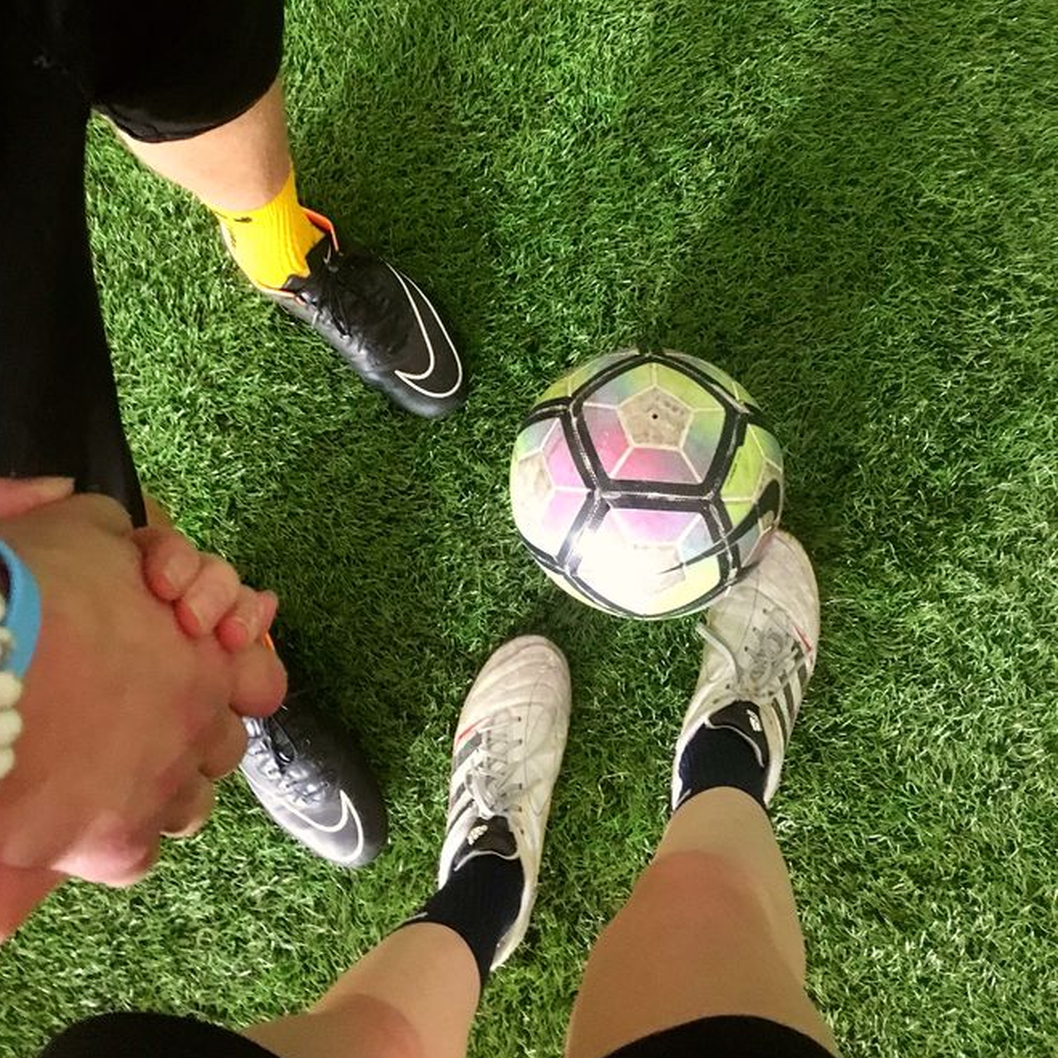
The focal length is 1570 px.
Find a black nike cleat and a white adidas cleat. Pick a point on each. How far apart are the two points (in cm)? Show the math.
Black nike cleat: at (376, 325), depth: about 136.2 cm
White adidas cleat: at (509, 766), depth: about 131.8 cm
Difference across the image: about 39.3 cm
Depth difference = 136.2 - 131.8 = 4.4 cm
Distance = sqrt(difference across the image^2 + depth difference^2) = sqrt(39.3^2 + 4.4^2) = 39.5 cm
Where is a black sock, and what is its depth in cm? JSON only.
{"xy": [479, 901], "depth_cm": 125.6}
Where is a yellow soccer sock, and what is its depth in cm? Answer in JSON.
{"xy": [270, 238], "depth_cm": 130.7}
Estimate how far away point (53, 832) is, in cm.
82.6
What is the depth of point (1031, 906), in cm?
130.3
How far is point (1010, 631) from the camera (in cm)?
132.8
